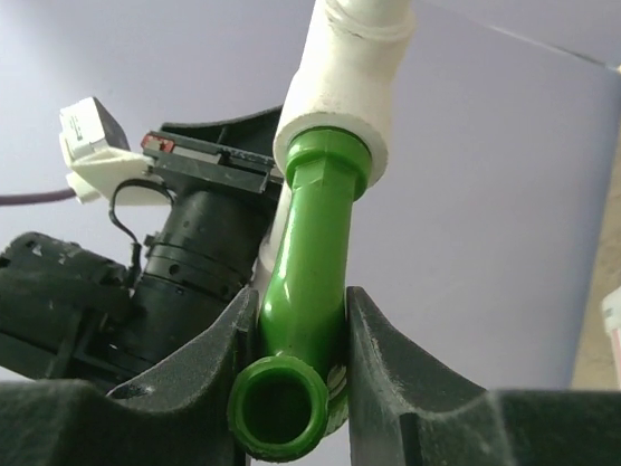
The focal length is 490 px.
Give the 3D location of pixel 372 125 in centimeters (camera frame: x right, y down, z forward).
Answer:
(1.9, -3.3, 15.0)

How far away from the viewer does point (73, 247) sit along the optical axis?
10.22 inches

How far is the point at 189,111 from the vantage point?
663mm

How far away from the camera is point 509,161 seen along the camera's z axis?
26.86 inches

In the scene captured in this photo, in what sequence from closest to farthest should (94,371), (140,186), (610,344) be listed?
1. (94,371)
2. (140,186)
3. (610,344)

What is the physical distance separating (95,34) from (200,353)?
2.340ft

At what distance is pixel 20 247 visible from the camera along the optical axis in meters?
0.250

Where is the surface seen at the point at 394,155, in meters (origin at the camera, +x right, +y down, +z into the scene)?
(0.115, -0.105, 0.669)

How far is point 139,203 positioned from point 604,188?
25.40 inches

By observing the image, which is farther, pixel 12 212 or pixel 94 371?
pixel 12 212

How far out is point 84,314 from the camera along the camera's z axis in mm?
241

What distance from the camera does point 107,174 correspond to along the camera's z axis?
290 mm

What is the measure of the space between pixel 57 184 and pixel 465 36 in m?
0.607

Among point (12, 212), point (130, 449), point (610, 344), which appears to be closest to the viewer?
point (130, 449)

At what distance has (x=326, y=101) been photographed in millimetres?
149

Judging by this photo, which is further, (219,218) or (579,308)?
(579,308)

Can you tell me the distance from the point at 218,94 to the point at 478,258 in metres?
0.417

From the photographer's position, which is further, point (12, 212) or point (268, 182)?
point (12, 212)

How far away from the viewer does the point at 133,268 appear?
10.95 inches

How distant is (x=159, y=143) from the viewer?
0.274 m

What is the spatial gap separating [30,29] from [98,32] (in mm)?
93

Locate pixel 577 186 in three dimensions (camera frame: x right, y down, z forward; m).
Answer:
(0.375, -0.065, 0.682)

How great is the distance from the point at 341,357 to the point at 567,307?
0.619 metres
